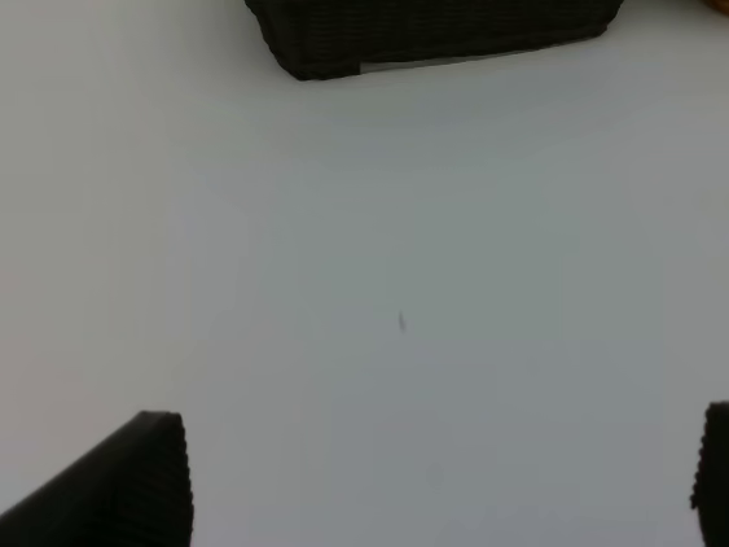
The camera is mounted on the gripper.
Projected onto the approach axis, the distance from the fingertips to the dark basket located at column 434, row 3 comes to 395 mm.
